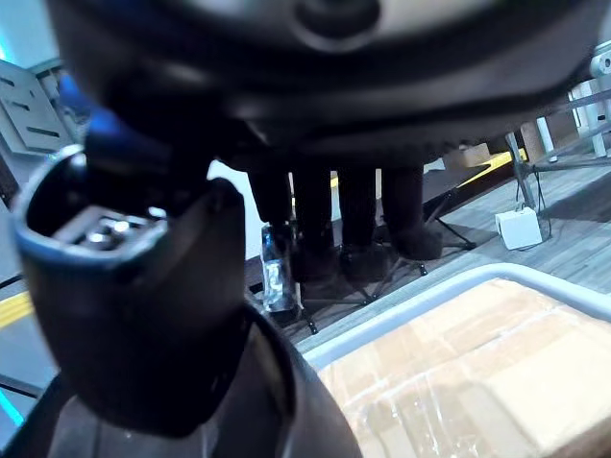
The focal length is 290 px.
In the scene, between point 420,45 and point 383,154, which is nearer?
point 420,45

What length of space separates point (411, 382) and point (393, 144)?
0.799 feet

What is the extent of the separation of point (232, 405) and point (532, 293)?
1.027 ft

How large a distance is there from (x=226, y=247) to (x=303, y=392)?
0.040 meters

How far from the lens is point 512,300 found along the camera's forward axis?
0.905ft

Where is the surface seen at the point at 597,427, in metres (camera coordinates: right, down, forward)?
(0.167, 0.114, 0.152)

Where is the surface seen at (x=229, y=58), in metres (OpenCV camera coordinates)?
(-0.012, -0.026, 0.045)

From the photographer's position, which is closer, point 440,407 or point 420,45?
point 420,45

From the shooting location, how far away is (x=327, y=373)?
1.008 ft

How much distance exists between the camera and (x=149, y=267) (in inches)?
1.95

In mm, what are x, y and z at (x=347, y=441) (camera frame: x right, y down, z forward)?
(12, 62, 83)

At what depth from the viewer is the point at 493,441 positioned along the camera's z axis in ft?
0.562

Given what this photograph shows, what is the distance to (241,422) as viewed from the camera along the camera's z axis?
64mm

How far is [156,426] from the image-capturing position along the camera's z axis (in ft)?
0.201

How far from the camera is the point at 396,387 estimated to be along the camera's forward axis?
0.243 meters

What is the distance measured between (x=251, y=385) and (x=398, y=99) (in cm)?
7.0

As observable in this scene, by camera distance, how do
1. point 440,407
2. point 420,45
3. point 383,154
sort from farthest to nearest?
point 440,407, point 383,154, point 420,45

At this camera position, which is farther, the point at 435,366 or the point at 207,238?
the point at 435,366

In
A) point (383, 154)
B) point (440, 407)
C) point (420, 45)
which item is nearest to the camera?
point (420, 45)

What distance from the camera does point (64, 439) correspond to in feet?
0.294

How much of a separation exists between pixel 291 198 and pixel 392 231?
39mm

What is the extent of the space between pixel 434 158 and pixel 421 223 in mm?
39

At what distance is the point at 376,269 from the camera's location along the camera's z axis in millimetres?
107
